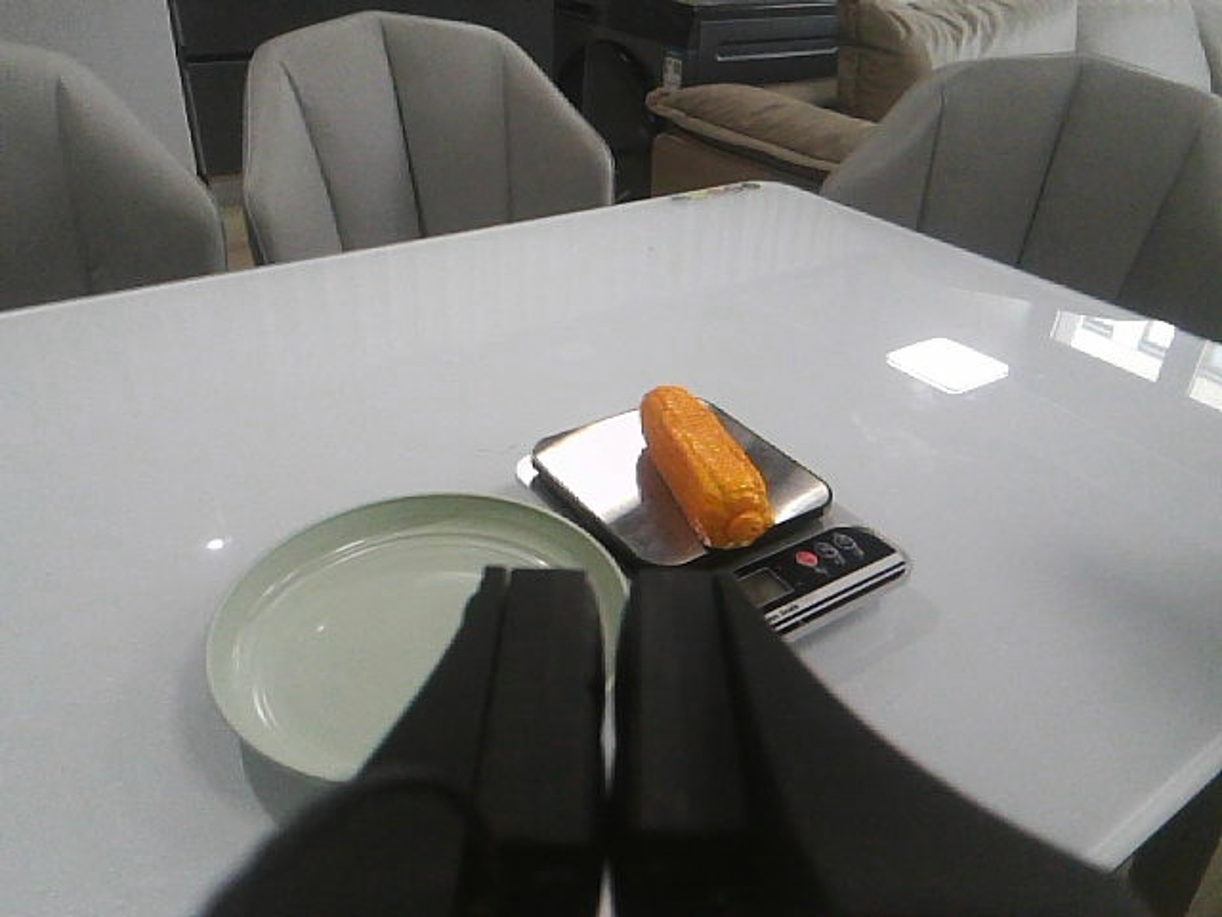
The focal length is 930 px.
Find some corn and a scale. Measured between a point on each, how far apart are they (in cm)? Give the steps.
Corn: at (718, 488), depth ≈ 47.4 cm
Scale: at (816, 562), depth ≈ 50.6 cm
Gap in the image plane ≈ 7.0 cm
Depth gap = 50.6 - 47.4 = 3.2 cm
Straight-line distance = sqrt(gap in the image plane^2 + depth gap^2) = sqrt(7.0^2 + 3.2^2) = 7.7 cm
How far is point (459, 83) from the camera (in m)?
1.25
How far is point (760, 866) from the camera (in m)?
0.07
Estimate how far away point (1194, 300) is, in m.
1.05
